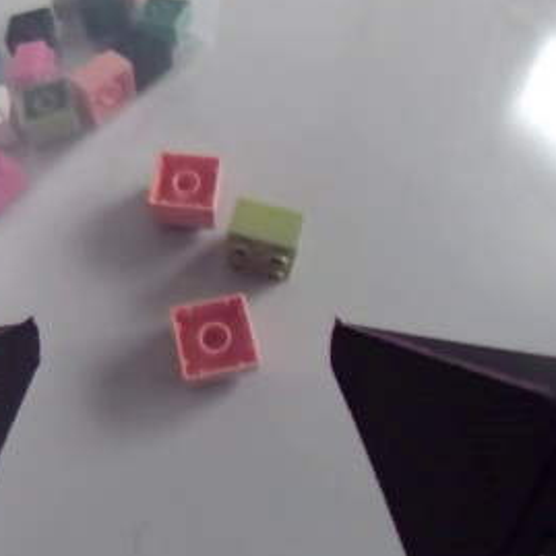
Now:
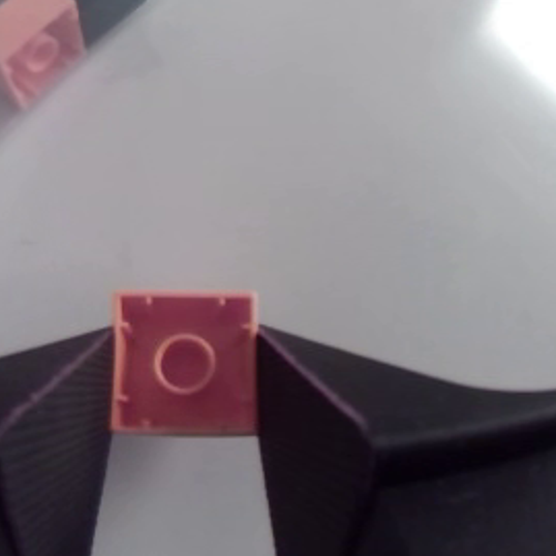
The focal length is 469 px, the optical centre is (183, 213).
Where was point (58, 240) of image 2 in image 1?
[126, 182]
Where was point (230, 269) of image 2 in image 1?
[220, 199]
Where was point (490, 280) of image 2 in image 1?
[387, 217]
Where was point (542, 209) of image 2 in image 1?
[433, 182]
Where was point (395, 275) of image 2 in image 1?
[319, 209]
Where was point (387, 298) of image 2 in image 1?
[313, 220]
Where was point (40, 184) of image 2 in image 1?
[118, 155]
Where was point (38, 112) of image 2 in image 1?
[118, 119]
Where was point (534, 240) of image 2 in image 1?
[424, 199]
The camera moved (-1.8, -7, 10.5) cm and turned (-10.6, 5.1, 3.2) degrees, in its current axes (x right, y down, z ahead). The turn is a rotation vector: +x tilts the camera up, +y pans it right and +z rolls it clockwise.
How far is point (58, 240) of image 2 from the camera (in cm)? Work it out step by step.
Same point in image 1: (126, 182)
Lens distortion: small
Corrected for the turn = (126, 182) rotated by (10.6, -5.1, -3.2) degrees = (76, 96)
Disparity in y = 96 - 240 = -144 px
Pixels from centre = 96 - 213 = -117 px
Depth = (focal length * move down - pixels from centre * move ahead) / disparity = (469 * (-7) - (-117) * 10.5) / (-144) = (-3283 - (-1228.5)) / (-144) = -2054.5 / (-144) = 14.3 cm
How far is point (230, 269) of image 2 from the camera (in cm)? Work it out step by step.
Same point in image 1: (220, 199)
Lens distortion: small
Corrected for the turn = (220, 199) rotated by (10.6, -5.1, -3.2) degrees = (175, 110)
Disparity in y = 110 - 269 = -159 px
Pixels from centre = 110 - 213 = -103 px
Depth = (focal length * move down - pixels from centre * move ahead) / disparity = (469 * (-7) - (-103) * 10.5) / (-159) = (-3283 - (-1081.5)) / (-159) = -2201.5 / (-159) = 13.8 cm
